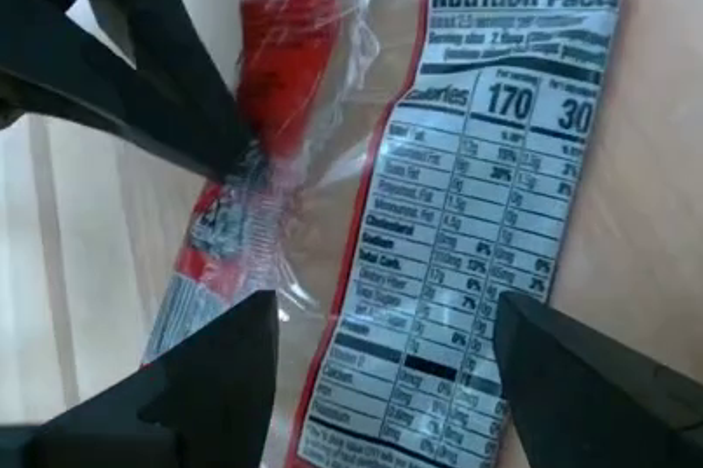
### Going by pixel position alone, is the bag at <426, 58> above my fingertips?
Yes.

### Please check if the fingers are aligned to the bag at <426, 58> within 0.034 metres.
No.

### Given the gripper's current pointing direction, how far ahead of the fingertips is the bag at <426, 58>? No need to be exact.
4 centimetres.

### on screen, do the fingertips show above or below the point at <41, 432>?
Above.

